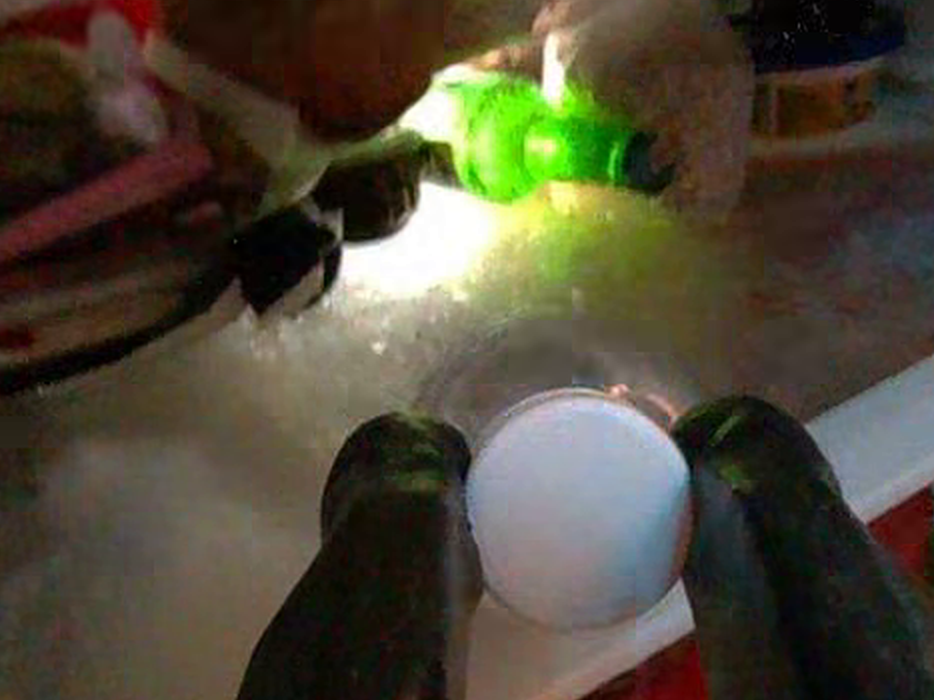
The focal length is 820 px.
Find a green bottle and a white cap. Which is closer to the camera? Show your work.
Green bottle: pixel (539, 137), depth ≈ 40.9 cm
White cap: pixel (579, 505), depth ≈ 9.2 cm
Compare the depths: 9.2 < 40.9
Answer: white cap
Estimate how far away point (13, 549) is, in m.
0.249
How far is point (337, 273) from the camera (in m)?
0.343
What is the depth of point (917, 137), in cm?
43.3
